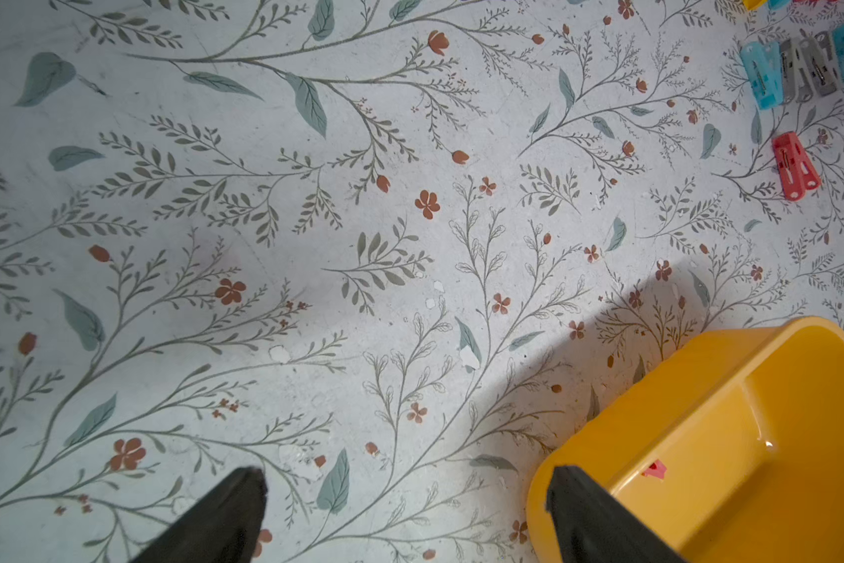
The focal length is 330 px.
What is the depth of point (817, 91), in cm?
32.9
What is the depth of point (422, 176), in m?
0.224
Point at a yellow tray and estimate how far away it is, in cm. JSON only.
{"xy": [778, 500], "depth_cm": 26.2}
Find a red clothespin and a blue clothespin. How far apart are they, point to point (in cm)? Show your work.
Red clothespin: at (798, 172), depth ≈ 30.8 cm
Blue clothespin: at (762, 58), depth ≈ 30.3 cm
Offset in the image plane ≈ 10.3 cm
Depth offset = 30.8 − 30.3 = 0.5 cm
Distance = √(offset in the image plane² + depth offset²) = √(10.3² + 0.5²) = 10.3 cm
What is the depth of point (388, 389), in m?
0.210
